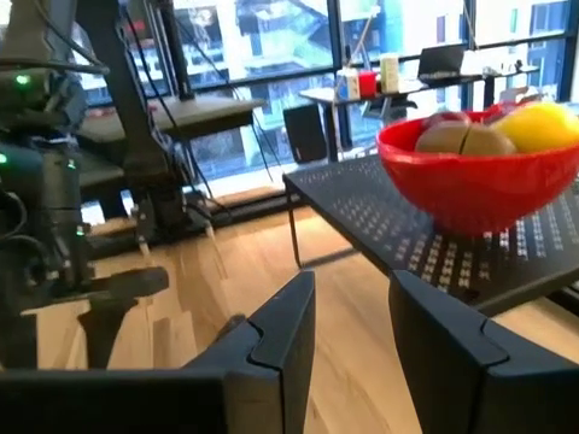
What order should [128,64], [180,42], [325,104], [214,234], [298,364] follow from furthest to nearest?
1. [325,104]
2. [180,42]
3. [214,234]
4. [128,64]
5. [298,364]

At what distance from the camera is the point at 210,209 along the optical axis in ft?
2.460

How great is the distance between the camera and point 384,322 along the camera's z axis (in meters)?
0.414

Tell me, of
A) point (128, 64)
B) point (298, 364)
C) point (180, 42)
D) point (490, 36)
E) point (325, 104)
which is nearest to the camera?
point (298, 364)

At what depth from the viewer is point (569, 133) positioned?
235 mm

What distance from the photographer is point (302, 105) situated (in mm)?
3510

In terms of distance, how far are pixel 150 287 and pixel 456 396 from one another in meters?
0.300

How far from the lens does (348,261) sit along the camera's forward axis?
1.774 ft

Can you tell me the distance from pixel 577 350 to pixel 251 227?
497mm

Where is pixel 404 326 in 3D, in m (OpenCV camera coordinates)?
(0.027, 0.025, 0.089)

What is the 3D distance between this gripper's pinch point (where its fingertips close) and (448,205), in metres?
0.168

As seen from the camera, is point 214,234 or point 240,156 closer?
point 214,234

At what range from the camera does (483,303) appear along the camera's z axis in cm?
21.2

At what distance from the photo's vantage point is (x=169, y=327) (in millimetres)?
466

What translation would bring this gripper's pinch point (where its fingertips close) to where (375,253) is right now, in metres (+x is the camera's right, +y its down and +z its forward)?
(0.043, 0.008, 0.172)

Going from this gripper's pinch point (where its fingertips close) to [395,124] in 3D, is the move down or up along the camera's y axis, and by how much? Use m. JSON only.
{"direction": "up", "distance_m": 0.096}

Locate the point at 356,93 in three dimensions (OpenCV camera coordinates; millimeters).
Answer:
(401, -735, 2309)

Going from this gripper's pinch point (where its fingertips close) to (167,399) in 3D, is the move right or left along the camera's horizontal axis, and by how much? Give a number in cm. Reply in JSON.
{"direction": "left", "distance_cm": 3.1}

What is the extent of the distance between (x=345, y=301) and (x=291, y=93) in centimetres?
341.1

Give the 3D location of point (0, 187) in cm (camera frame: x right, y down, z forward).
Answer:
(-19.7, -2.0, 28.3)

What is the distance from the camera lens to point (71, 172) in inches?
13.96

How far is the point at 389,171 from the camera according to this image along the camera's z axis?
0.263 metres

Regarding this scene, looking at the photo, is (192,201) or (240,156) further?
(240,156)

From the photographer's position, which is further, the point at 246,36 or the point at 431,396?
the point at 246,36

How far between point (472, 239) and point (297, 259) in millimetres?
305

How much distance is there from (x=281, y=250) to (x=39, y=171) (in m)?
0.345

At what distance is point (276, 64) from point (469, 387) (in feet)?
12.230
